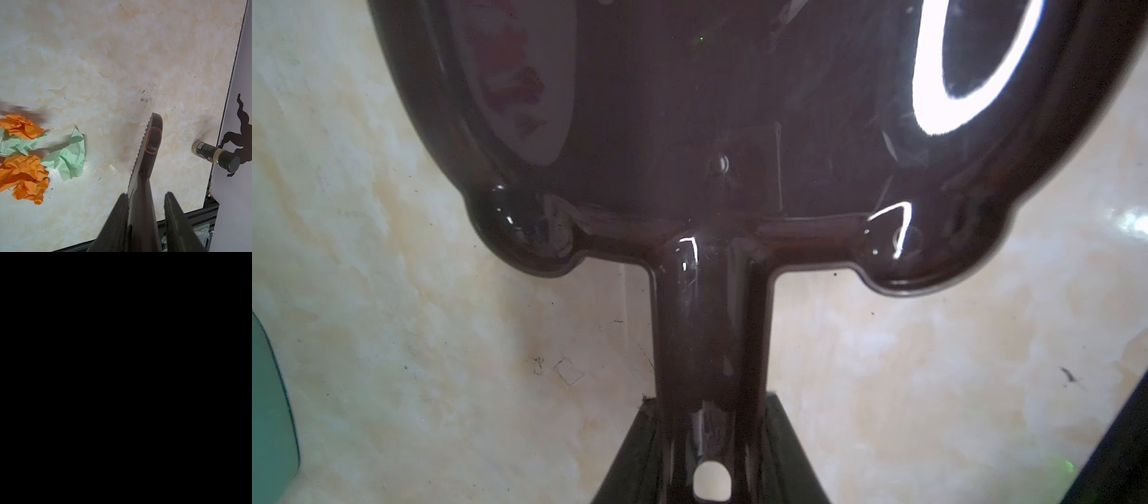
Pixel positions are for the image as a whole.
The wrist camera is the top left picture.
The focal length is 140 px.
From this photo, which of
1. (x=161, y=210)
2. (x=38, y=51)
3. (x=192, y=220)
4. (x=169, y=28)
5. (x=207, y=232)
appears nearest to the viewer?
(x=38, y=51)

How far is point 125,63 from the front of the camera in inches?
10.48

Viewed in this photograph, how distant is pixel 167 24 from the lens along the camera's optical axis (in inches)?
10.78

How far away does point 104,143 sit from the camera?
11.33 inches

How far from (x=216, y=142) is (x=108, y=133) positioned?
1.079 ft

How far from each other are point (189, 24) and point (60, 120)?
0.323 m

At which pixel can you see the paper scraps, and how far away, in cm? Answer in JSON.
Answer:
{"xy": [16, 157], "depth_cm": 24.1}

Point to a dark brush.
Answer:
(151, 141)

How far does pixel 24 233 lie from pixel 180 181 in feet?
1.102

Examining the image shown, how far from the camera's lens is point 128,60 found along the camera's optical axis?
0.876ft

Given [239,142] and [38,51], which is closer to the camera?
[38,51]

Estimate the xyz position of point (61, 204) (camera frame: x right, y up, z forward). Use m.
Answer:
(-0.115, -0.135, 0.288)

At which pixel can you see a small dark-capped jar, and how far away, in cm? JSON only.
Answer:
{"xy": [215, 153], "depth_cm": 30.0}

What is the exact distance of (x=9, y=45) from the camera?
216 mm

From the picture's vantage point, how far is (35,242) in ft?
0.949

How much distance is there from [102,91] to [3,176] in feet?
0.618

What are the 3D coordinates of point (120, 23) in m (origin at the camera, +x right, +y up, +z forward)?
(-0.009, 0.172, 0.249)

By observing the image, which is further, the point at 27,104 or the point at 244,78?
the point at 244,78

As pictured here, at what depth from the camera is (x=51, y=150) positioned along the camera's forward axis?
263mm

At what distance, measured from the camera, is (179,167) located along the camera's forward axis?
1.198 ft
